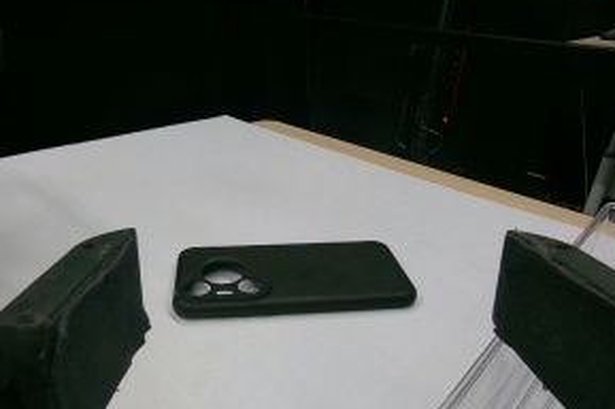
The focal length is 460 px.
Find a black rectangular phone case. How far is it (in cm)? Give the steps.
Pixel: (339, 275)
Endpoints: (174, 283), (404, 274)
Size in the image = sqrt((404 - 174)^2 + (283 - 274)^2) = 230 px
Real size ≈ 16.1 cm
Depth = focal length * real size / size in the image = 460 * 16.1 / 230 = 32.2 cm
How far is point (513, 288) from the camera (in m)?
0.091
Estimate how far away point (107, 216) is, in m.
0.420
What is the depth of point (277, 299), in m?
0.302
